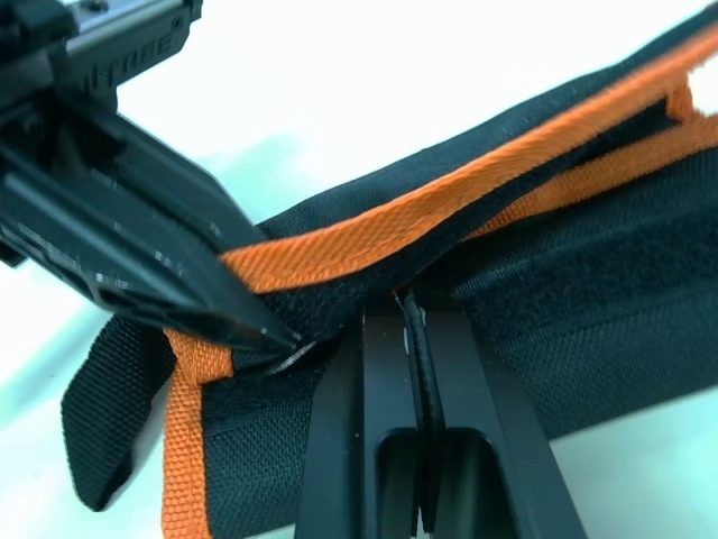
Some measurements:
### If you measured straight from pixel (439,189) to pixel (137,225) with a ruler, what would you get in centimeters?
5.8

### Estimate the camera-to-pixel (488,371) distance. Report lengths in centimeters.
6.8

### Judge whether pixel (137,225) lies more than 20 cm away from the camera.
Nope.

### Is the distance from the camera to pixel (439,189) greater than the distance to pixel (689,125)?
Nope.

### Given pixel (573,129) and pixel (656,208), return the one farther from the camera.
pixel (656,208)

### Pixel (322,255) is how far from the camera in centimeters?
8.2

